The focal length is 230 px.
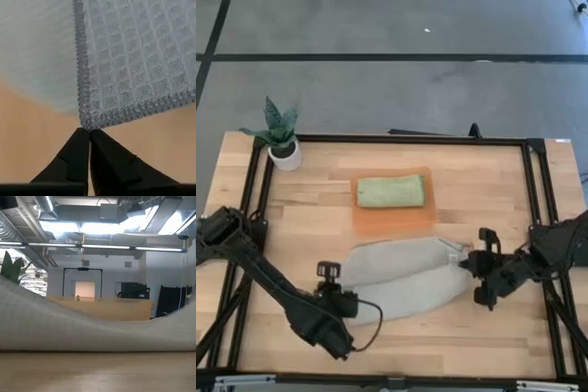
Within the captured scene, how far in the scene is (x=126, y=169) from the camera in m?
0.068

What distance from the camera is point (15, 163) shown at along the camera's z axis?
0.240 meters

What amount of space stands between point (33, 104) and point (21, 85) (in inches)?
0.88

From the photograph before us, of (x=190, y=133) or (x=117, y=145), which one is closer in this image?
(x=117, y=145)

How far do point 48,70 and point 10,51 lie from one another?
0.048 meters

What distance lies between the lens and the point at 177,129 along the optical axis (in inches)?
6.83

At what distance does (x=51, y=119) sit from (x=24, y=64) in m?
0.059

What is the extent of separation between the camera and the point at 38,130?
21.9cm

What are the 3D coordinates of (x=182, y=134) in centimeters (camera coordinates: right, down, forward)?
(6.0, 2.7, 17.3)

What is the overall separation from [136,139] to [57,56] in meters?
0.096

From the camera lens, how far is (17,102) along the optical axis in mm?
223

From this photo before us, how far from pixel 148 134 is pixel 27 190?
15.6 cm

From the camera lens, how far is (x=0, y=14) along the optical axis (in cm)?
21.0

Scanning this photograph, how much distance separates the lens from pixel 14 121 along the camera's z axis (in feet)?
0.751

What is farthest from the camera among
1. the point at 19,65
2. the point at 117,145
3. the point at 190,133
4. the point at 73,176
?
the point at 19,65

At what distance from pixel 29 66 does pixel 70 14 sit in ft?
0.202

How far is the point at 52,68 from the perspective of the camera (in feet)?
0.656

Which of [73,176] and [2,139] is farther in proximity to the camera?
[2,139]

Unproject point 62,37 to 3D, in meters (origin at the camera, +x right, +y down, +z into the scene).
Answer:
(-0.031, -0.052, 0.191)

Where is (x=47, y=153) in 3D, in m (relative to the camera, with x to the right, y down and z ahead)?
(-0.050, 0.056, 0.221)

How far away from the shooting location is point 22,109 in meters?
0.222

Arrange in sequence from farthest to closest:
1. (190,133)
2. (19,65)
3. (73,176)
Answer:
(19,65) > (190,133) > (73,176)

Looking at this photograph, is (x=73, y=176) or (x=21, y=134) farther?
(x=21, y=134)
